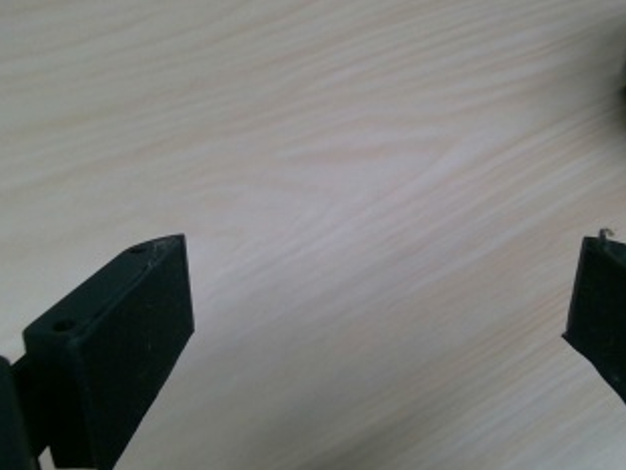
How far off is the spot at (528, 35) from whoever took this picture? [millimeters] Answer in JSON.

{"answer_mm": 228}

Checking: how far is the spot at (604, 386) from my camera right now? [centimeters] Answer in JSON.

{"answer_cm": 13.5}

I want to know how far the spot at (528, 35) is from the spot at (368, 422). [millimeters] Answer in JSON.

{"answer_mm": 217}

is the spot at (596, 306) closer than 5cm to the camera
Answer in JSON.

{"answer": false}

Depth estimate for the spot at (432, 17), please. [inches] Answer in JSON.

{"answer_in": 9.2}

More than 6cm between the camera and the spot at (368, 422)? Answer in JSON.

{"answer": true}

